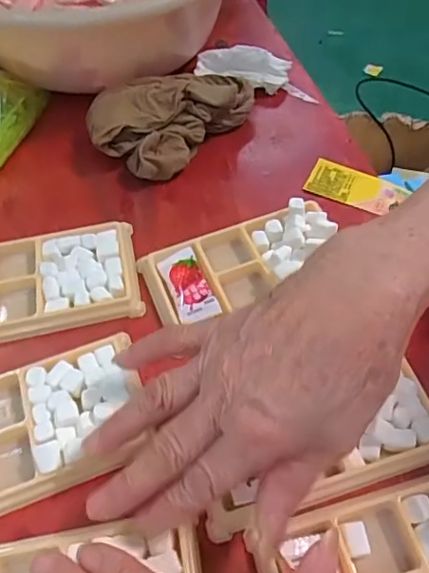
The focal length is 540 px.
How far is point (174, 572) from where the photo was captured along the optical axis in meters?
0.26

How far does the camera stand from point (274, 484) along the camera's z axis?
0.23 metres

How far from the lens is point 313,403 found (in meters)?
0.22

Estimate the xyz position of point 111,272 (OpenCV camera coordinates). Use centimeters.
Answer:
(-6.8, -1.0, 35.7)

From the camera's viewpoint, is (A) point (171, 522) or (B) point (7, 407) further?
(B) point (7, 407)

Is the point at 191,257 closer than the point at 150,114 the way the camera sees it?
Yes

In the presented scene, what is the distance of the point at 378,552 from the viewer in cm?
26.6

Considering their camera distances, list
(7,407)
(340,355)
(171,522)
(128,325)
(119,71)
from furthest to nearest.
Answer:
(119,71)
(128,325)
(7,407)
(171,522)
(340,355)

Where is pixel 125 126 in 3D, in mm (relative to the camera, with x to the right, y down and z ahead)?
(-67, -122, 405)

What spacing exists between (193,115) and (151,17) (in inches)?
3.02

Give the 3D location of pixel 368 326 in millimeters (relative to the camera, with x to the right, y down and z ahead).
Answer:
(64, 16, 223)

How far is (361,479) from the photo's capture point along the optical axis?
279 millimetres

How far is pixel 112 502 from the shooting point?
0.25 meters

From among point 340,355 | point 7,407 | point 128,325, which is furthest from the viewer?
point 128,325

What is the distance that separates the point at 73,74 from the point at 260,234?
216mm

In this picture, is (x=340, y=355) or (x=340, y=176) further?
(x=340, y=176)

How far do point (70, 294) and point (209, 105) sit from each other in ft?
0.60

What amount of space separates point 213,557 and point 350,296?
146 mm

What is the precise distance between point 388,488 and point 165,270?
0.19 metres

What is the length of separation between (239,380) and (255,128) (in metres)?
0.28

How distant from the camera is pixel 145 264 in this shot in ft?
1.20

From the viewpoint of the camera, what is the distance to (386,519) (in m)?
0.28

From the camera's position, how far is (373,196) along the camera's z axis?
15.73 inches
